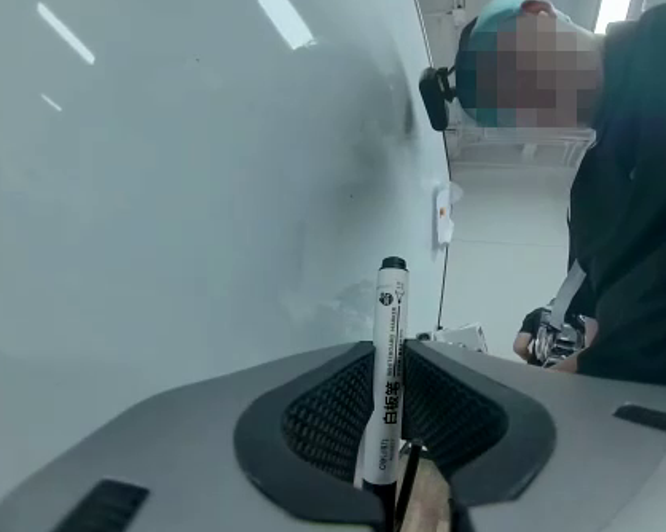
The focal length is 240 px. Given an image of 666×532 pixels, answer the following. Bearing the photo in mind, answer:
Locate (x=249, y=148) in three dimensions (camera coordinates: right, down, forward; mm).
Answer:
(-45, -58, 113)

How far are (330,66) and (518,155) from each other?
291.5cm

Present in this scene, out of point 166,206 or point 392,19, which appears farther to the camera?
point 392,19

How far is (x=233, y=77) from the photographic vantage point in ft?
0.309

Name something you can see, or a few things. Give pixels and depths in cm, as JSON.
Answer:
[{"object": "white whiteboard marker", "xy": [387, 360], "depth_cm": 11.1}]

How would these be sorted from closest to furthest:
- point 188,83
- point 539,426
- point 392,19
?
point 539,426, point 188,83, point 392,19

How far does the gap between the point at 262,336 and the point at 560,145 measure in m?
3.013

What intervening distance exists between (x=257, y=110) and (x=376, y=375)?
0.146 metres

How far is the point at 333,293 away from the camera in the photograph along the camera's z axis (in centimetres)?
19.9

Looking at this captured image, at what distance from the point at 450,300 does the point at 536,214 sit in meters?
1.290

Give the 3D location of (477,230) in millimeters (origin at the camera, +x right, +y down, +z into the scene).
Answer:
(1434, -327, 2106)

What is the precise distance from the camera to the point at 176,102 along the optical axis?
0.255ft

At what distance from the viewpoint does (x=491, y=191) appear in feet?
7.047

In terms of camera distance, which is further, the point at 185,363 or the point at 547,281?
the point at 547,281

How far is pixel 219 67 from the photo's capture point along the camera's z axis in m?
0.087

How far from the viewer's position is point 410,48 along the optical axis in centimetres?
29.3

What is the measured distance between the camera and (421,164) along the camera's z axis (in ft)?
1.327

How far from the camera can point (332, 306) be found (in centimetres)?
19.9
